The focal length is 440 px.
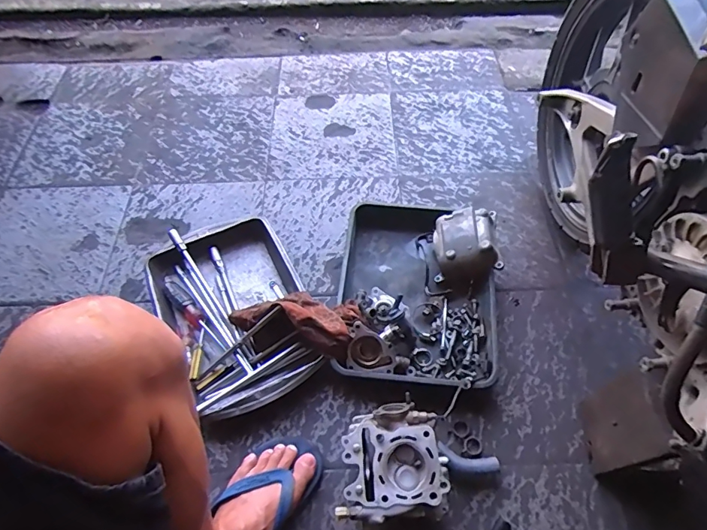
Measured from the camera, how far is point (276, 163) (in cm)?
100.2

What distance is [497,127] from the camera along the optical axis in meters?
1.05

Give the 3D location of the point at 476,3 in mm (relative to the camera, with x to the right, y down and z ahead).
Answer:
(391, -830, 1388)

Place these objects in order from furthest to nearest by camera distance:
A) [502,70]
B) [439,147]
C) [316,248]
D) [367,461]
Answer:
[502,70] → [439,147] → [316,248] → [367,461]

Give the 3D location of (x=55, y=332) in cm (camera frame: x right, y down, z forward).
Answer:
(-20.0, 4.5, 29.4)

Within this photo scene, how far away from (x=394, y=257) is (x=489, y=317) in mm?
214

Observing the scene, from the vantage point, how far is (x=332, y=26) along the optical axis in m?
1.40

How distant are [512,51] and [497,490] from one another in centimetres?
111.3

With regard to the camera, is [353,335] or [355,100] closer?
[353,335]

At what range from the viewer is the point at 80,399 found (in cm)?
29.3

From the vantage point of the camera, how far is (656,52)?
18.84 inches

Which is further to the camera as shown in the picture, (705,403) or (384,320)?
(384,320)

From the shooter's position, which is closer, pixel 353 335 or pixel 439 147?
pixel 353 335

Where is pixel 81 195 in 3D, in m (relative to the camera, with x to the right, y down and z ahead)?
(-0.587, -0.150, 0.945)

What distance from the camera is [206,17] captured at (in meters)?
1.43

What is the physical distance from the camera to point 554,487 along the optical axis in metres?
0.65

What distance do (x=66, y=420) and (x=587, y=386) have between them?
718mm

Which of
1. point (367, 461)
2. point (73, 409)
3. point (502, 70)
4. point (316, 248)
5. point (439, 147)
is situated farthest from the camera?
point (502, 70)

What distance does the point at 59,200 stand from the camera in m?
0.94

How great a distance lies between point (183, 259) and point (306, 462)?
1.444ft

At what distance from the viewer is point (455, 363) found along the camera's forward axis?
0.74 metres

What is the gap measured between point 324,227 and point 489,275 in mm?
343

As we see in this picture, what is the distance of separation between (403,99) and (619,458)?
2.896 feet
